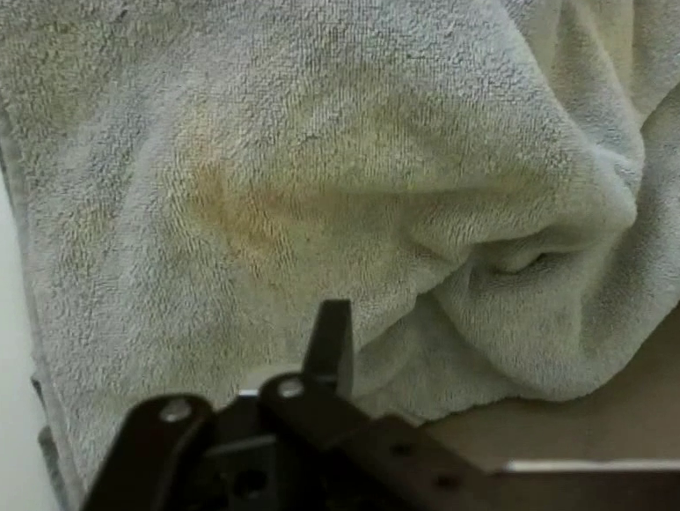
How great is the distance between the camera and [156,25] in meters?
0.289

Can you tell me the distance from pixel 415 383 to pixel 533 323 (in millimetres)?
90

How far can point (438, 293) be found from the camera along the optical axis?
38.8cm

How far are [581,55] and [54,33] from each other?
0.910 feet

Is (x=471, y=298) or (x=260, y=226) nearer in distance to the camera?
(x=260, y=226)

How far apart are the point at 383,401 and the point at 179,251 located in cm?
19.4

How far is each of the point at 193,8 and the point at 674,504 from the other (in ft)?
0.869

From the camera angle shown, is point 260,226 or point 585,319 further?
point 585,319

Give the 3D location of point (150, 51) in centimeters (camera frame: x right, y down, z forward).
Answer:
(-8.3, -9.0, 29.4)

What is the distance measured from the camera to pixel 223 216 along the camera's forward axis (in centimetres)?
30.3

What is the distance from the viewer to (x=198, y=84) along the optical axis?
0.937 ft

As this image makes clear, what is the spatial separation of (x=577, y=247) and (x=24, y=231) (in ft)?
0.930

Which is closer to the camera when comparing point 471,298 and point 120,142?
point 120,142

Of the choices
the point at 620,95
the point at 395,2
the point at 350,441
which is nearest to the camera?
the point at 350,441

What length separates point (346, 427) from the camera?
0.101 meters

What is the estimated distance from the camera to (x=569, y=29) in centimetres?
36.5

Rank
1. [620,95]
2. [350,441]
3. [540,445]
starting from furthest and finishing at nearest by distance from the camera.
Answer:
1. [540,445]
2. [620,95]
3. [350,441]

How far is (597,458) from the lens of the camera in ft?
1.394

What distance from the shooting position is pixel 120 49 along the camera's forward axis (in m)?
0.294

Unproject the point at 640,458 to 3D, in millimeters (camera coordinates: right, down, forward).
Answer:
(204, 138, 422)

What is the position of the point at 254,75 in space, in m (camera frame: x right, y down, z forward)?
(-0.036, -0.076, 0.276)

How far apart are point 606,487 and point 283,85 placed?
0.729ft

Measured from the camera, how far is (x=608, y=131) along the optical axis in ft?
1.215
